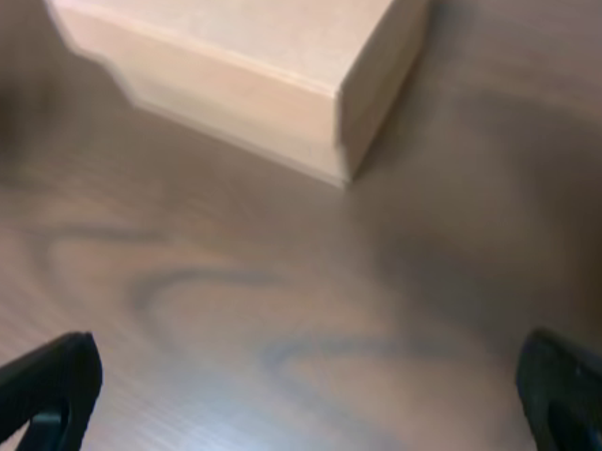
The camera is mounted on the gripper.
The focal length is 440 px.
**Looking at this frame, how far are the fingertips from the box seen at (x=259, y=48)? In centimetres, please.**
About 17 centimetres

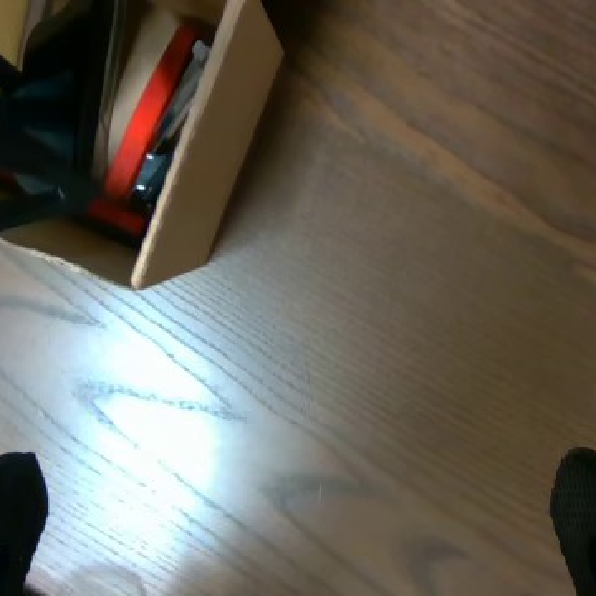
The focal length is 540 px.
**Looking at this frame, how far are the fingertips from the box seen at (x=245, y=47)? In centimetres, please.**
About 20 centimetres

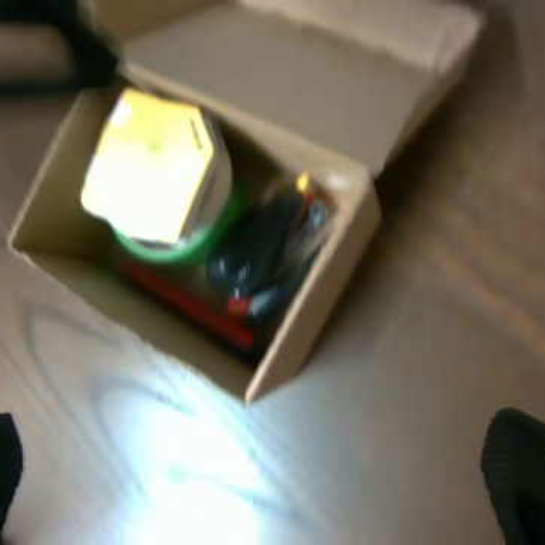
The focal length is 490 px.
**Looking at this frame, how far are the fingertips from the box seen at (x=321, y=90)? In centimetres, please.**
About 25 centimetres

